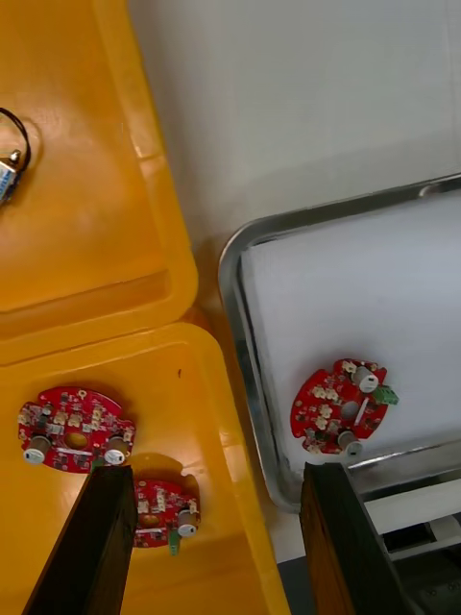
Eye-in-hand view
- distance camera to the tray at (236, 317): 27.3 centimetres
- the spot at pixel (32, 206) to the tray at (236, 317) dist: 16.5 centimetres
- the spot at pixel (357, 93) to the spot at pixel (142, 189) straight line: 16.7 centimetres
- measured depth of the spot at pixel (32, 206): 26.5 centimetres
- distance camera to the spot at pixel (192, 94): 25.6 centimetres
